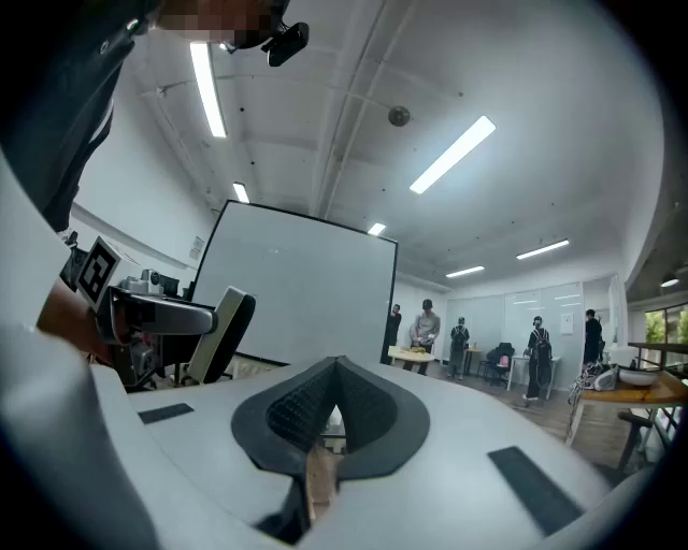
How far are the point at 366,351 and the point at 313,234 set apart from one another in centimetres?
80.3

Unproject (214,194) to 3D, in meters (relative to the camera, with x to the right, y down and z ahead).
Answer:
(-3.293, -2.056, 3.279)

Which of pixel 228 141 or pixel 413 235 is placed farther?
pixel 413 235

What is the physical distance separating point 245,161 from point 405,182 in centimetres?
314.7

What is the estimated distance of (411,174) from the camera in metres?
2.585

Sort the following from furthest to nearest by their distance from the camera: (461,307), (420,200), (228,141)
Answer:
(461,307), (420,200), (228,141)

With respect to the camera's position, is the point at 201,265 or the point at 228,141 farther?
the point at 228,141

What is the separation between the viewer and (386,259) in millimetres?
1095

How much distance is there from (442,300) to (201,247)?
8.307m

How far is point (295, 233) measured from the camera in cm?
98.8

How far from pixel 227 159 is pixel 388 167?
309.8cm

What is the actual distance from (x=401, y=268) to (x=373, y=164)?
3689 mm

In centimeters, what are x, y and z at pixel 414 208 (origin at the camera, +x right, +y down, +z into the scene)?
(166.3, -153.8, 345.1)

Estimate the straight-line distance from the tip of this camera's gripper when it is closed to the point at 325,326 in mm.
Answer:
847

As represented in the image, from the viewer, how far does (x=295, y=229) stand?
0.993m

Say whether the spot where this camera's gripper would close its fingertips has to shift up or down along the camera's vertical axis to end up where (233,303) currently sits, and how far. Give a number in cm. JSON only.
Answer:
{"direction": "up", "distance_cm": 2.6}

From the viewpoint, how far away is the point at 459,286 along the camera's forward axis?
17.552ft

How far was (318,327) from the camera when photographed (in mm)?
903

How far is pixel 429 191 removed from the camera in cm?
285.7

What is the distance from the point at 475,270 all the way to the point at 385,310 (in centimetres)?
559.3

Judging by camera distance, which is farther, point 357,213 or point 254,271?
point 357,213

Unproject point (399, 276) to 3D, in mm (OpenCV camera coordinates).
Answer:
(1931, 58, 5383)

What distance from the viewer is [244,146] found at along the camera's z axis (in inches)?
85.13

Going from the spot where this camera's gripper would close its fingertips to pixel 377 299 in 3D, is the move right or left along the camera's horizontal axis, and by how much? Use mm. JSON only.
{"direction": "right", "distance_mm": 231}

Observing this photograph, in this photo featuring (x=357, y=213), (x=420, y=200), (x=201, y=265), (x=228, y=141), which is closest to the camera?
(x=201, y=265)

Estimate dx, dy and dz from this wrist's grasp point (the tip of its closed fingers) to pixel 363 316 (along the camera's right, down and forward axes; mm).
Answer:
(136, 203, 871)

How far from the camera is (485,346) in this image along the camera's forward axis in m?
3.625
